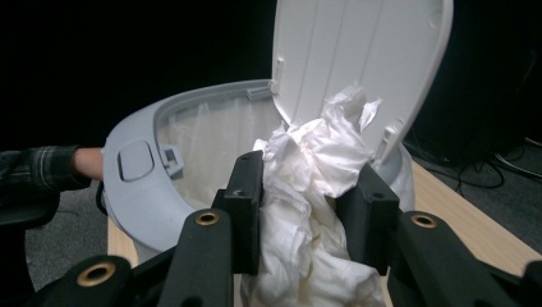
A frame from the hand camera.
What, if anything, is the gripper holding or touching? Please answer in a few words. A crumpled, white, tissue-like item
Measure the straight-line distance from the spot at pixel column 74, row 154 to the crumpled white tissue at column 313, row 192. About 18.6 in.
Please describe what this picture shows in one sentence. A black two-jawed gripper has a crumpled white item between its jaws in front of an open, light-coloured bin with a raised lid, while a person's arm is visible at the left.
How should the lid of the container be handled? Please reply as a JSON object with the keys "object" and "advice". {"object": "lid", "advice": "Move it gently about its hinge and avoid forcing it beyond its natural range."}
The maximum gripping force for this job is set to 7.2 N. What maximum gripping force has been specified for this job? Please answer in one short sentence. The maximum gripping force is 7.2 N.
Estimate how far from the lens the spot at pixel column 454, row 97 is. It's roughly 55.6 in from the lens.
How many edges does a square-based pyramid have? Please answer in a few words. Eight edges
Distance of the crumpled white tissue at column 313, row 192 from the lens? Approximately 3.4 in.
